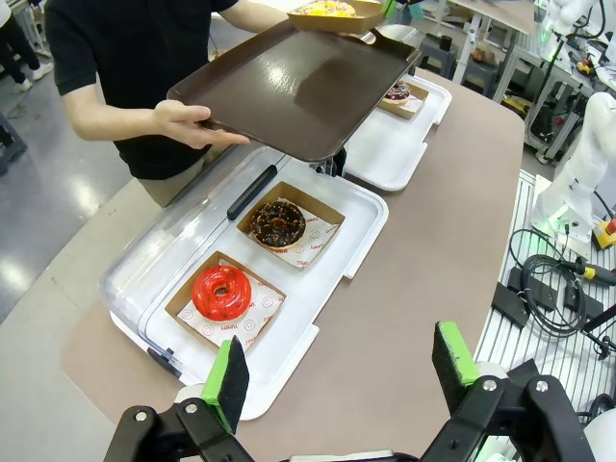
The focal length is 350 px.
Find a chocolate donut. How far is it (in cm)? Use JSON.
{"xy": [279, 223], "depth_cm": 59.6}
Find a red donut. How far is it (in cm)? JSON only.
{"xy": [221, 289], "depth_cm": 52.0}
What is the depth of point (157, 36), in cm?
55.1
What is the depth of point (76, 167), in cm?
168.4
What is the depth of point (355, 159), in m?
0.717
